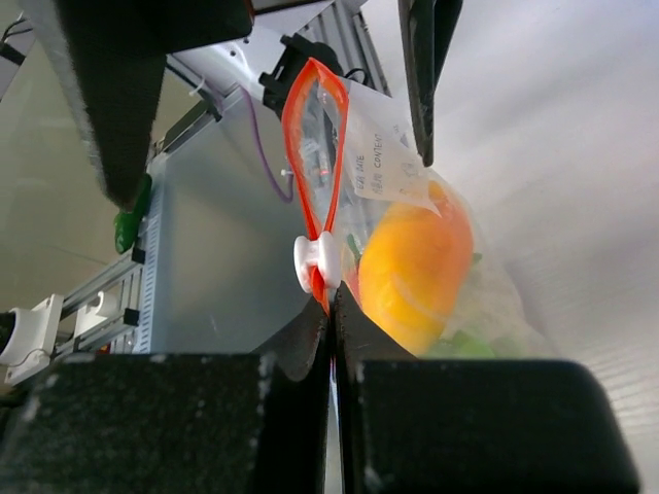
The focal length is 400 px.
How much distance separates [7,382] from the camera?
2.280 feet

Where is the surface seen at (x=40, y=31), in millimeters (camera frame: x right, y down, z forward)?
(-95, -71, 129)

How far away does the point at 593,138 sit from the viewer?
369 mm

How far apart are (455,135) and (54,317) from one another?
2.418 ft

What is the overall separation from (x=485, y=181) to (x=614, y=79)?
0.482 feet

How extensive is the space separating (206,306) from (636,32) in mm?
607

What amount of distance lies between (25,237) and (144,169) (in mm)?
1195

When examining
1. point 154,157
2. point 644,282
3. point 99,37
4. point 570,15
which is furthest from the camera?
point 154,157

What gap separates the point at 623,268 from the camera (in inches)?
12.52

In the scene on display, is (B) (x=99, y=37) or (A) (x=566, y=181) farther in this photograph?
(A) (x=566, y=181)

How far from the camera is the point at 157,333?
64.1 cm

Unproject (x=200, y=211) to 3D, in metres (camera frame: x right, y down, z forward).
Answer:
(-0.238, -0.068, 0.715)

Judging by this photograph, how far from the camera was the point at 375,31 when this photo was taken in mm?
617

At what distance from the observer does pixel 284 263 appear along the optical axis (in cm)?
54.5

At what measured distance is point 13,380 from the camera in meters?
0.698

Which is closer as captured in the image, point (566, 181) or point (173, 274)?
point (566, 181)

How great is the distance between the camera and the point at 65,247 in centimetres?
112.6

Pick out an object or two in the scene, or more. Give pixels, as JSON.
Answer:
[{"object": "bag", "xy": [386, 165]}]
